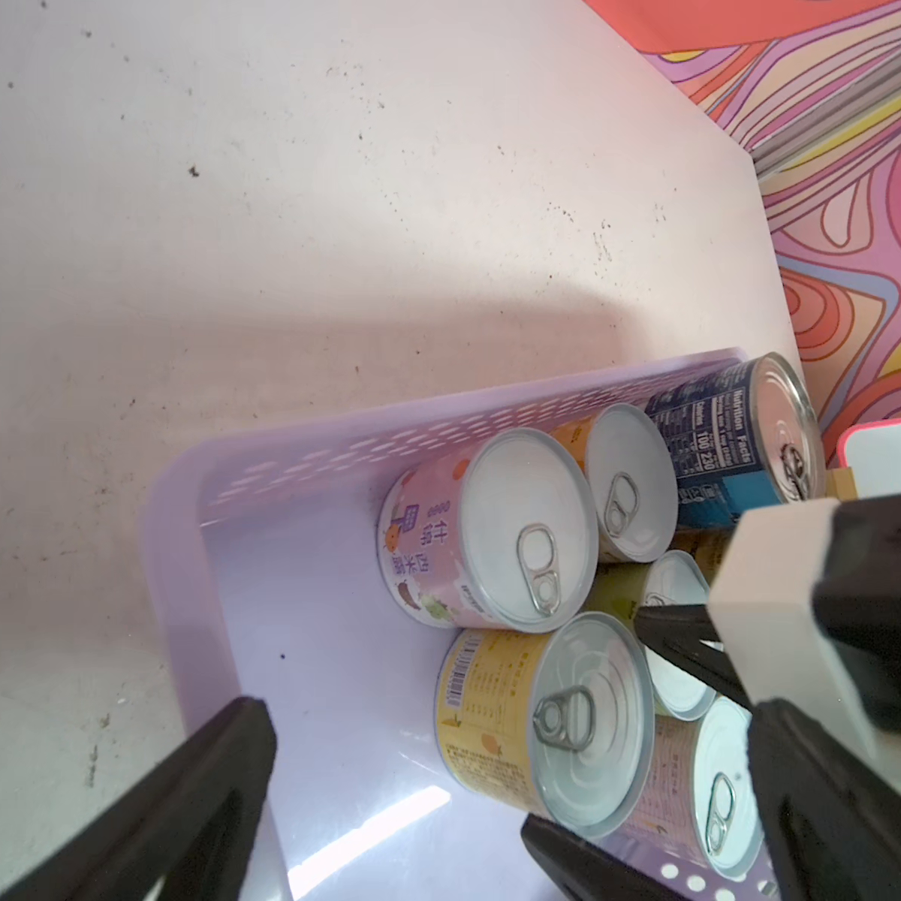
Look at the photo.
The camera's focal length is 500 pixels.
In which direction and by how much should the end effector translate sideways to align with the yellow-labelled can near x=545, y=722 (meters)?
0.014 m right
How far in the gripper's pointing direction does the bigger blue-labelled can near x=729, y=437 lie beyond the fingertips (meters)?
0.162 m
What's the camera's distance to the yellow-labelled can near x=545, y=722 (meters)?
0.187 m
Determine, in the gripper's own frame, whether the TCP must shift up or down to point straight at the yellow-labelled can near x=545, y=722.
down
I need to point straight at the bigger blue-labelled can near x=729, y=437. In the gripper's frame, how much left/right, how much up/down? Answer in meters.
0.110 m right, 0.023 m down
